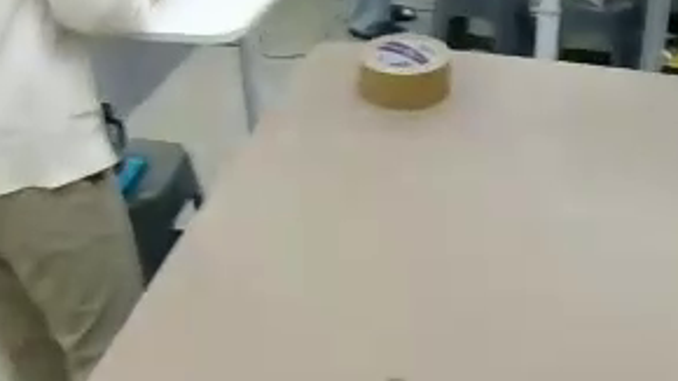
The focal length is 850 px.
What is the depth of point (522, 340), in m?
0.685
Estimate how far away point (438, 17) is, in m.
2.747
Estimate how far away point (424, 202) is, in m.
0.842
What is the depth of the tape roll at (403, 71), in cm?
98.9
